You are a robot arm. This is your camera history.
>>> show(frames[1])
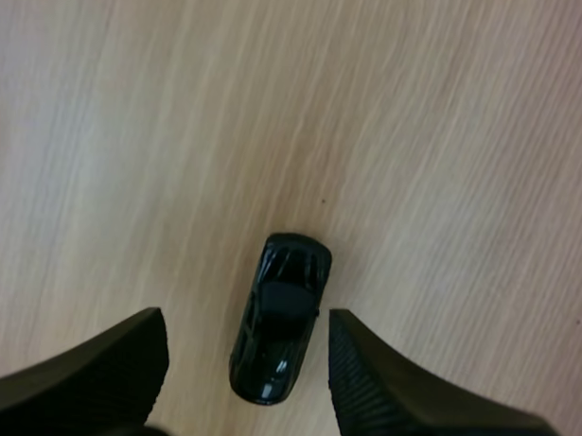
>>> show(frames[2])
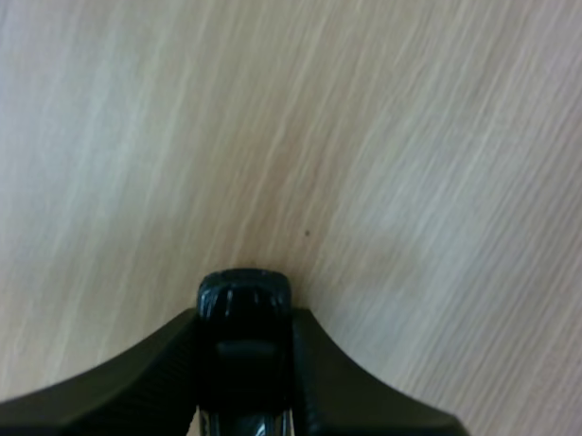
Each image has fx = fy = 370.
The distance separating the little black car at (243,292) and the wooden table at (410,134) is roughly 7cm.
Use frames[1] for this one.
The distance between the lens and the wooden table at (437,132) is 14cm.
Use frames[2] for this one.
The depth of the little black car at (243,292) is 10cm.
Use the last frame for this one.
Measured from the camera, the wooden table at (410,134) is 11cm away.
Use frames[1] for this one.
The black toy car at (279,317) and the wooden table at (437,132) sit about 9cm from each other.
